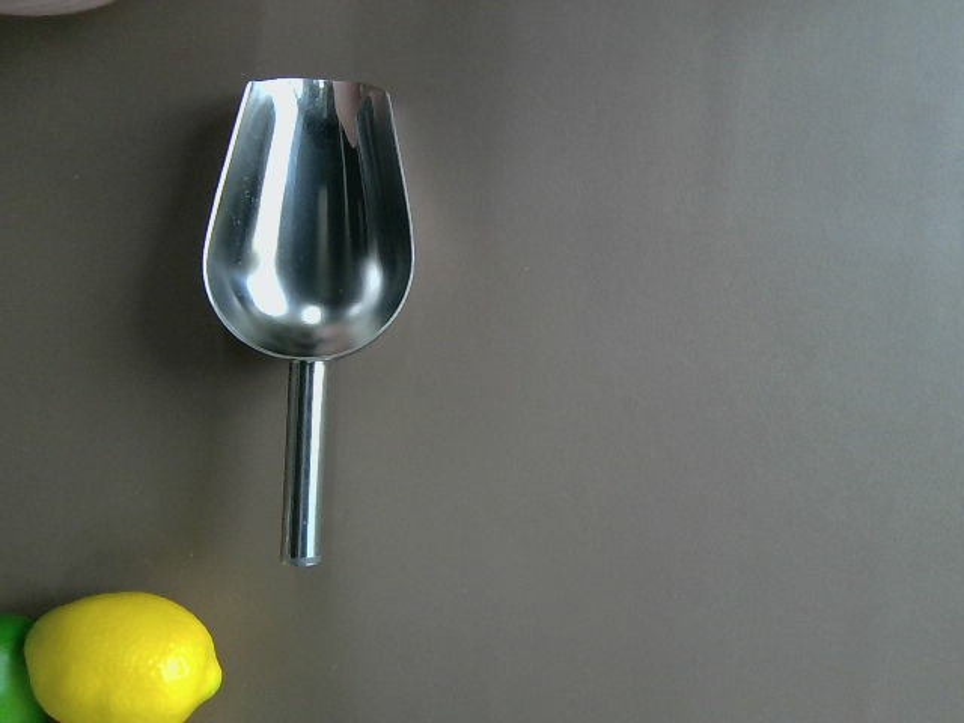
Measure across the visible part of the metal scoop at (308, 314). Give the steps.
True size ≈ 23.6 cm
Edge pixels: (308, 80), (308, 565)
Size in pixels = 565 - 80 = 485 px
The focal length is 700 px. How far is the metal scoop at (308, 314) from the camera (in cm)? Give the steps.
Depth = focal length * true size / size in pixels = 700 * 23.6 / 485 = 34.1 cm
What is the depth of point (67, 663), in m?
0.32
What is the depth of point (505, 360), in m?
0.38
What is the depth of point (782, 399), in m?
0.39
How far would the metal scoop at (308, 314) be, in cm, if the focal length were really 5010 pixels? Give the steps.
Depth = focal length * true size / size in pixels = 5010 * 23.6 / 485 = 243.8 cm
